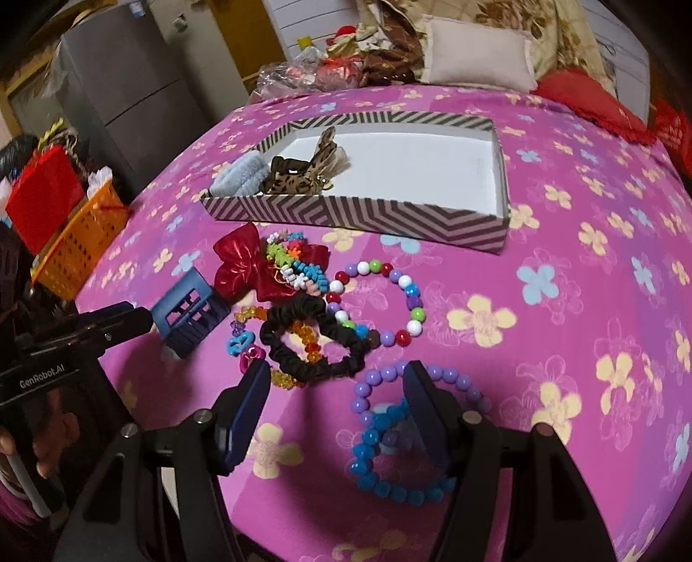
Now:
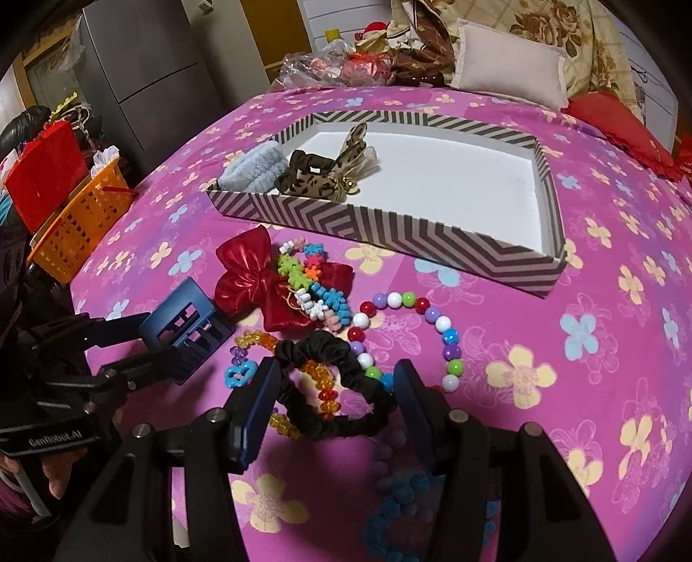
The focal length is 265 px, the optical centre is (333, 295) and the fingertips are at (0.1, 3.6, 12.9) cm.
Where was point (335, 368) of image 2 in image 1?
[315, 321]
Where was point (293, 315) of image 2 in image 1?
[281, 288]
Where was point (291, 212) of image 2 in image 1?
[274, 208]
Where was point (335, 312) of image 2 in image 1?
[314, 281]
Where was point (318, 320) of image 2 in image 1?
[300, 289]
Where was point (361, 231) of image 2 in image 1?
[333, 217]
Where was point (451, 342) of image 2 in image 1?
[412, 294]
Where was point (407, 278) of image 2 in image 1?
[374, 250]
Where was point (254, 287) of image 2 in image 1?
[247, 271]
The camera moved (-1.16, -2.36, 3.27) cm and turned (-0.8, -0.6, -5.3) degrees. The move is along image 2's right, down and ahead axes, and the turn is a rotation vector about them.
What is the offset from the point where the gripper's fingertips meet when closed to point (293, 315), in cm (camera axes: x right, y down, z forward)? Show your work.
Match in image 1: (281, 288)
Lens distortion: small
Without the rotation = (281, 288) rotated by (0.8, 0.6, 5.3) degrees = (285, 280)
Shift in y = 280 - 315 = -35 px
Pixels from centre = 280 - 295 = -15 px
Depth = (focal length * move down - pixels from centre * move ahead) / shift = (265 * (-2.36) - (-15) * 3.27) / (-35) = (-625.4 - (-49.05)) / (-35) = -576.35 / (-35) = 16.5 cm
Right of the camera = (x - centre x) * depth / focal length = (293 - 333) * 16.5 / 265 = -2.5 cm
Down from the camera = (y - centre y) * depth / focal length = (315 - 295) * 16.5 / 265 = 1.2 cm
Offset = (right, down, depth) - fingertips = (-2.5, 1.2, 16.5) - (0.1, 3.6, 12.9) = (-2.6, -2.4, 3.6) cm
Between the fingers? no
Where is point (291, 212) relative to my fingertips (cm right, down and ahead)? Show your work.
Match in image 1: (274, 208)
Lens distortion: too large to triangulate
Depth ~ 20.8 cm
Right of the camera ~ -3.4 cm
Down from the camera ~ -6.8 cm
Offset = (right, down, depth) - fingertips = (-3.4, -6.8, 20.8) - (0.1, 3.6, 12.9) = (-3.5, -10.4, 7.9) cm
Between the fingers? no
